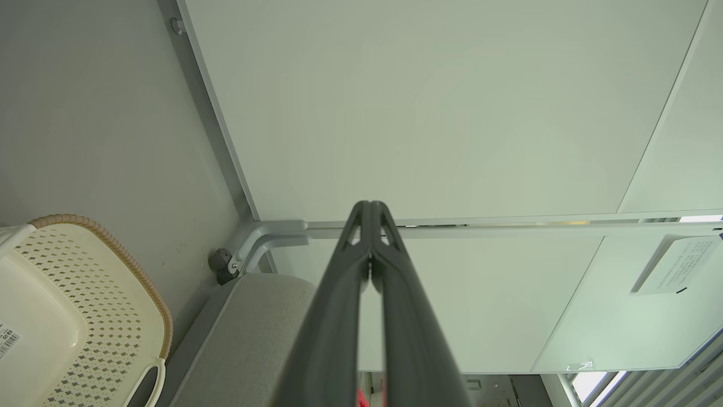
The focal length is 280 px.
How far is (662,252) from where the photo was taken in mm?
908

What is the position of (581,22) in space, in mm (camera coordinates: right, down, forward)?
(469, -364, 568)

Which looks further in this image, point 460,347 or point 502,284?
point 460,347

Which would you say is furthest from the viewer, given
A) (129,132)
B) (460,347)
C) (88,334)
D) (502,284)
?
(460,347)

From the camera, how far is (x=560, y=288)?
1036 millimetres

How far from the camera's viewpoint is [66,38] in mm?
425

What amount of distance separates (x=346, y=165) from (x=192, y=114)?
437 mm

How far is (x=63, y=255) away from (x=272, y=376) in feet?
1.289

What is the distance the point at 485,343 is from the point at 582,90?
3.741ft

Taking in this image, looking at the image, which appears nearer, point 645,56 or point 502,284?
point 645,56

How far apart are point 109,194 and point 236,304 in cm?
35.4

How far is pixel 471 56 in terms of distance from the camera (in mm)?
623

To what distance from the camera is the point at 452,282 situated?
3.455 feet

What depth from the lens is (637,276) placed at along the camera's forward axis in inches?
38.52

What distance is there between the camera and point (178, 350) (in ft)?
1.921

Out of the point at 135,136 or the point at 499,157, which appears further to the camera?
the point at 499,157

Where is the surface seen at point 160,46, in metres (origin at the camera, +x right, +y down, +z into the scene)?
(-0.470, -0.343, 0.625)

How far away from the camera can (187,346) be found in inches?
23.14

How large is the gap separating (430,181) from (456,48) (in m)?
0.351

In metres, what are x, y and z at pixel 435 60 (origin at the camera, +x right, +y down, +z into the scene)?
(0.170, -0.305, 0.633)

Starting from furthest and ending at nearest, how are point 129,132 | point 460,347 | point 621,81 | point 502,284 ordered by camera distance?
point 460,347 > point 502,284 > point 621,81 > point 129,132

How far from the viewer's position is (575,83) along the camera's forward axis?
63.7cm

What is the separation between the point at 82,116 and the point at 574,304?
1.586 metres
